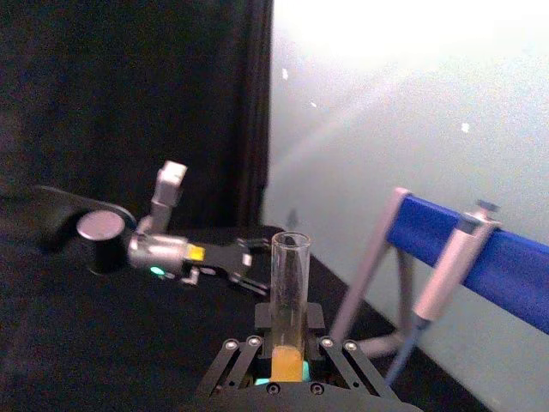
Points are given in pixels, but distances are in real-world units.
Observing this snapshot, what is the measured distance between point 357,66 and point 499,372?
1.886ft

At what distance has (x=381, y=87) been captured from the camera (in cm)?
62.6

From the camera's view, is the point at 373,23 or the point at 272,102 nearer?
the point at 373,23

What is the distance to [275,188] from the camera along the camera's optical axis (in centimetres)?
107.0

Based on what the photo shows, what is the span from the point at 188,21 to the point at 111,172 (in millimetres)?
472

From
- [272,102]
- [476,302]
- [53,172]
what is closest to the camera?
[476,302]

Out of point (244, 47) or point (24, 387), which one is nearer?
point (24, 387)

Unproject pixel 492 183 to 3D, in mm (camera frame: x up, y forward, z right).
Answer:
(30, 443, 291)

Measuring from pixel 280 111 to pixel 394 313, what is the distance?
65.7cm

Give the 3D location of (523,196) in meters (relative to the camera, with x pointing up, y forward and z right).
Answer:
(0.011, 0.409, 0.307)

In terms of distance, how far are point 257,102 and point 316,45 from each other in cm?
30.3

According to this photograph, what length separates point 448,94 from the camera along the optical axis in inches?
19.62

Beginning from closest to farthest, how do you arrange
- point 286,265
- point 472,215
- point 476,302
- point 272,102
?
1. point 286,265
2. point 472,215
3. point 476,302
4. point 272,102

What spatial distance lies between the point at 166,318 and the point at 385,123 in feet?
1.693

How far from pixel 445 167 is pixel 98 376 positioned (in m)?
0.564

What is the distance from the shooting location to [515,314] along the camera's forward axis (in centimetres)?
30.4

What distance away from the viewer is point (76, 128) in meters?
0.870

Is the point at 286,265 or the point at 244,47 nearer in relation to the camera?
the point at 286,265

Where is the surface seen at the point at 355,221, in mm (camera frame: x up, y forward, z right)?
(-31, 713, 175)

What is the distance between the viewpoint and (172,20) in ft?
2.983

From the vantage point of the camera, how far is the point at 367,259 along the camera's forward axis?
1.548ft

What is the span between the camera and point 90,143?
0.894 meters

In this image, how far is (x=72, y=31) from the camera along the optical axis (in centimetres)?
81.5
